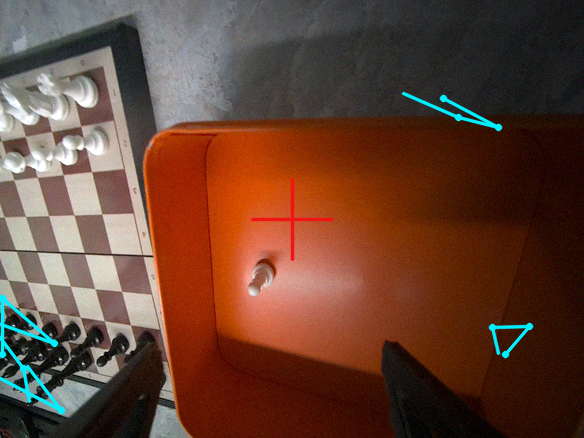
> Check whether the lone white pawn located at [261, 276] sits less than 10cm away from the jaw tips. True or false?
True
